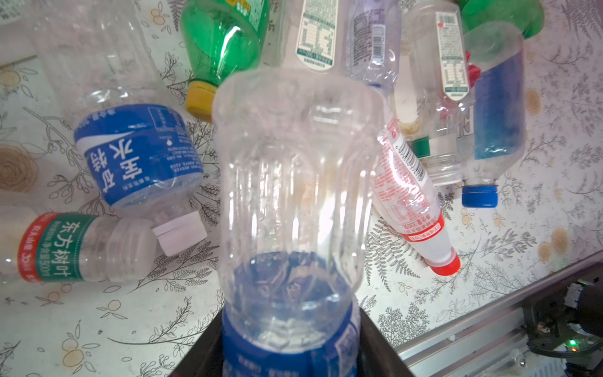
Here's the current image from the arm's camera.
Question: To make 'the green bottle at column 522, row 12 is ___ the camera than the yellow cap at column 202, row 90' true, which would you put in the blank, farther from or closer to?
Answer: farther from

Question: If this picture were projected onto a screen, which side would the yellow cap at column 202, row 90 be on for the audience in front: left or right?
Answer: left

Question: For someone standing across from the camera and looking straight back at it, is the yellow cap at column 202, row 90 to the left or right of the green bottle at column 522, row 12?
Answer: right

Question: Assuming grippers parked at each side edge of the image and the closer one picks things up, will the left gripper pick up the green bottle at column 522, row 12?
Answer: no

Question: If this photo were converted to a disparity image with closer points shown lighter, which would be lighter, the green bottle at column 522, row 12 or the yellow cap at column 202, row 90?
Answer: the yellow cap

